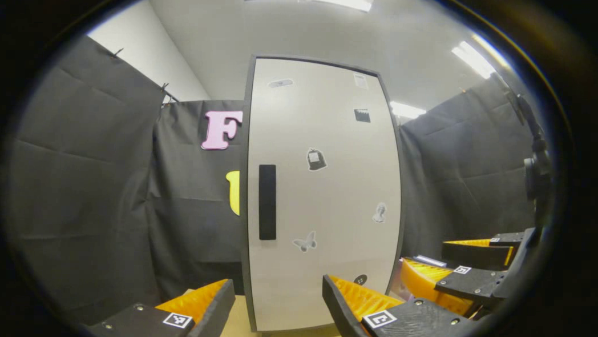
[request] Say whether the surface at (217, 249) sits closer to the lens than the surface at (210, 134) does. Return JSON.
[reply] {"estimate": true}
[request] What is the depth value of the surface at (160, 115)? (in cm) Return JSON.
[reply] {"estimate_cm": 106}
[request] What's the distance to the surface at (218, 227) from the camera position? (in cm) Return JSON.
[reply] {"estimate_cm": 97}
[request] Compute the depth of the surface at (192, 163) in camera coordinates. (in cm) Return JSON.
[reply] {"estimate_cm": 106}
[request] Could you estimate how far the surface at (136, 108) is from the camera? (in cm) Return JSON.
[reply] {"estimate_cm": 79}
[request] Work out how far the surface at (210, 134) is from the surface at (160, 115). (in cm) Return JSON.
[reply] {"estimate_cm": 49}
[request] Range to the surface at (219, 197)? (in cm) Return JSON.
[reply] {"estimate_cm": 104}
